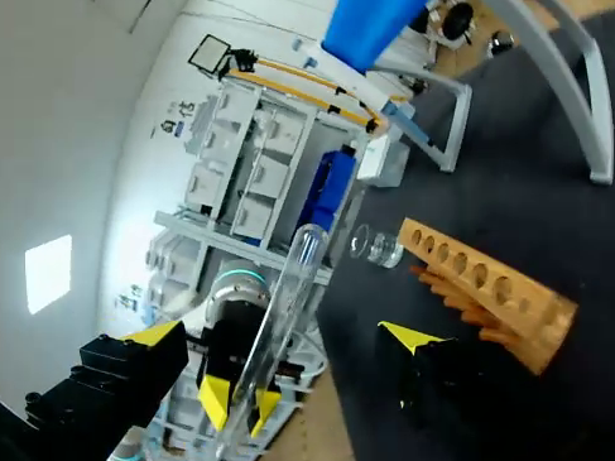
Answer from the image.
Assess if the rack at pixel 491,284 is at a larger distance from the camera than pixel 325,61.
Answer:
nope
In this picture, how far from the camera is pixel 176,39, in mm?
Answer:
1958 mm
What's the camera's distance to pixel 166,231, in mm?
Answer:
2044 mm
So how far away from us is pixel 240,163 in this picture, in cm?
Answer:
217.7 cm
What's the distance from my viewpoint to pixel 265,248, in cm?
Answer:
192.8 cm
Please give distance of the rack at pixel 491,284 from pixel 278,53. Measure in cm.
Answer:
261.8 cm
